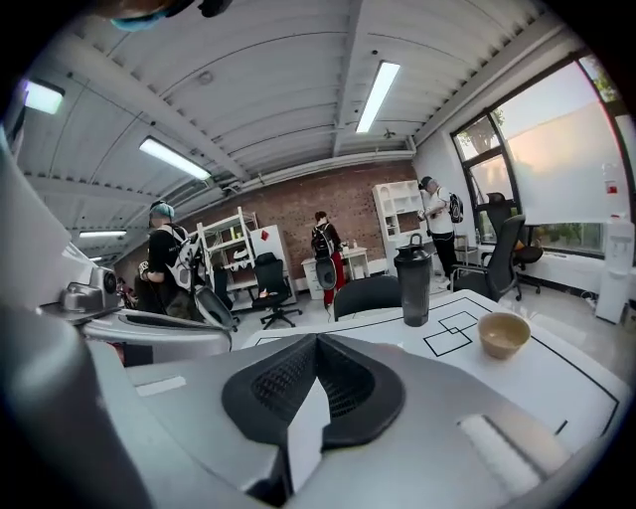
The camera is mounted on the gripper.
the surface at (327, 154) camera distance (m): 3.00
the surface at (412, 301) distance to camera (m): 0.34
the surface at (397, 186) camera depth (m): 2.81
